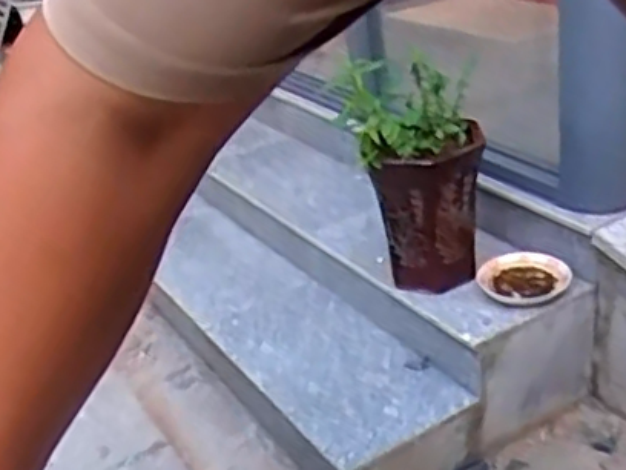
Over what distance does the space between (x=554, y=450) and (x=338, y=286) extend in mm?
663

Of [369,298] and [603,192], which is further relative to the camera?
[369,298]

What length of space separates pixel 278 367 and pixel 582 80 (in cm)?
82.8

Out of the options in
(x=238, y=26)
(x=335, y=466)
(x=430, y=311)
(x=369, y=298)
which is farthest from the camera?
(x=369, y=298)

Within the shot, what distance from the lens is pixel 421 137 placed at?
5.295ft

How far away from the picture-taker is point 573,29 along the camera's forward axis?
1550 mm

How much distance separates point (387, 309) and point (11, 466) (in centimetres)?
149.1

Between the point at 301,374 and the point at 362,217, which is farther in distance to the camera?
the point at 362,217

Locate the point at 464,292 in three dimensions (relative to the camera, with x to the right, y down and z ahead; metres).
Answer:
(0.297, 0.113, 1.699)

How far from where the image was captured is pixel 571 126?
162.1cm

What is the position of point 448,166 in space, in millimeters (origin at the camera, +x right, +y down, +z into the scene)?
(256, -129, 1629)

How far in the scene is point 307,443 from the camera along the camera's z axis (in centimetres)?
158.3

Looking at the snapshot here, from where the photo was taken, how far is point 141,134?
356mm

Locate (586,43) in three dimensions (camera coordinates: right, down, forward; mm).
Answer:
(492, -343, 1541)

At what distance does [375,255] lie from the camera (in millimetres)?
1985

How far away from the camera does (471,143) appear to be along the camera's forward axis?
5.359ft

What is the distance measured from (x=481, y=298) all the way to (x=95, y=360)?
134.8 centimetres

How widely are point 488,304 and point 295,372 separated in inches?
16.63

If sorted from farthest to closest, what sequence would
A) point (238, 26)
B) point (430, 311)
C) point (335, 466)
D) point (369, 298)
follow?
point (369, 298)
point (430, 311)
point (335, 466)
point (238, 26)

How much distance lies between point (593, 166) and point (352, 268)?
608mm

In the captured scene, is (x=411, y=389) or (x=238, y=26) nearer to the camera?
(x=238, y=26)

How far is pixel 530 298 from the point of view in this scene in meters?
1.633

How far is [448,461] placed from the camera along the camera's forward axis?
159.2 cm
